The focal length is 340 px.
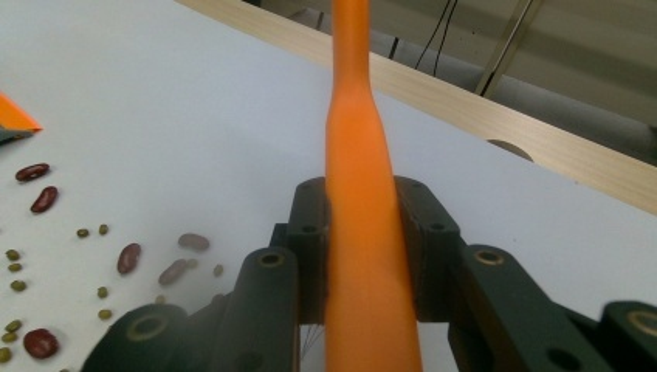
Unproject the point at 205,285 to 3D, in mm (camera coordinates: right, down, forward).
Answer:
(-59, 49, 162)

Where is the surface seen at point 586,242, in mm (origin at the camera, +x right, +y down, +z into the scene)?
(159, 35, 206)

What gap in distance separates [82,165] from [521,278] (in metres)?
0.237

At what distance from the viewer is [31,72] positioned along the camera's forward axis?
263mm

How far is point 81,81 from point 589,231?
1.244ft

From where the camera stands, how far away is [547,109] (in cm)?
134.4

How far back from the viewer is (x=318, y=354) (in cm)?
14.4

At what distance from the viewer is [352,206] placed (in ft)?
0.269

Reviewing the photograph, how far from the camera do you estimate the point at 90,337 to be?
14.2 cm

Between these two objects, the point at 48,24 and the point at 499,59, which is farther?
the point at 499,59

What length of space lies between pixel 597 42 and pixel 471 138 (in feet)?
3.688

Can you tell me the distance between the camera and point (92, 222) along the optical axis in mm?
180

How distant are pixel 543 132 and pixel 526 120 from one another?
20mm

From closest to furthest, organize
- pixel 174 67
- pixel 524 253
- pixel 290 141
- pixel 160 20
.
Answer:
1. pixel 524 253
2. pixel 290 141
3. pixel 174 67
4. pixel 160 20

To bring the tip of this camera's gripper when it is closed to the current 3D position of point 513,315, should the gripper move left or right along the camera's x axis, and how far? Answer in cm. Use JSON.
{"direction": "right", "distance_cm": 2.1}

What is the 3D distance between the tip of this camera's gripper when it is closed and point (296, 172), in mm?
112

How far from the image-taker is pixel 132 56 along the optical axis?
0.294 metres

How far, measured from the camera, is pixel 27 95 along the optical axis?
24.3cm

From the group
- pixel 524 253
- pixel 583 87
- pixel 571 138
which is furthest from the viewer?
pixel 583 87

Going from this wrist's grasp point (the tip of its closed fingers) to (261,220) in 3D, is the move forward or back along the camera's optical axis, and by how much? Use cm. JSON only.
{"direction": "forward", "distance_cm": 7.9}

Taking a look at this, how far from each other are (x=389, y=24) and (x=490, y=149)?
120.1 cm

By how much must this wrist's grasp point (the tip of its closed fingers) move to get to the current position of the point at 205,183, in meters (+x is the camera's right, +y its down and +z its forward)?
(-0.084, -0.007, 0.093)

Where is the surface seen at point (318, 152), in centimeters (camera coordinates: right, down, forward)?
(-0.7, -2.3, 23.4)

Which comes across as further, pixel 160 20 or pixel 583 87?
pixel 583 87

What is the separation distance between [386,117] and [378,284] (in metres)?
0.213

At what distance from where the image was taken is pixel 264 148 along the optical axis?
232 mm

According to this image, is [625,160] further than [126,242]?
Yes
